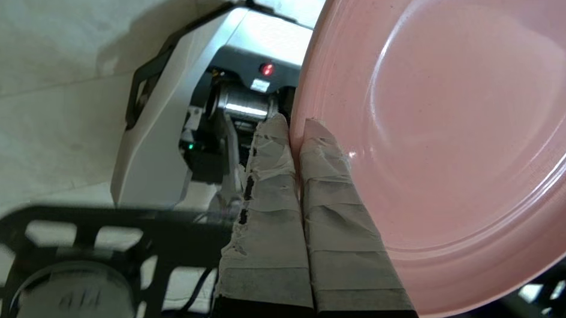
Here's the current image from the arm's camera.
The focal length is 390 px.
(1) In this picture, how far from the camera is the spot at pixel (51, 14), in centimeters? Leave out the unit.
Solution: 92.7
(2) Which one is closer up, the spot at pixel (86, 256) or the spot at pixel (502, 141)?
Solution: spot at pixel (502, 141)
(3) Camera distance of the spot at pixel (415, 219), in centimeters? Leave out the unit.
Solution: 18.5
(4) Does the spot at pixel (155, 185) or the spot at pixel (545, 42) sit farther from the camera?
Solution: spot at pixel (155, 185)
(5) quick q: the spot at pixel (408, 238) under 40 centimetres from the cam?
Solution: yes
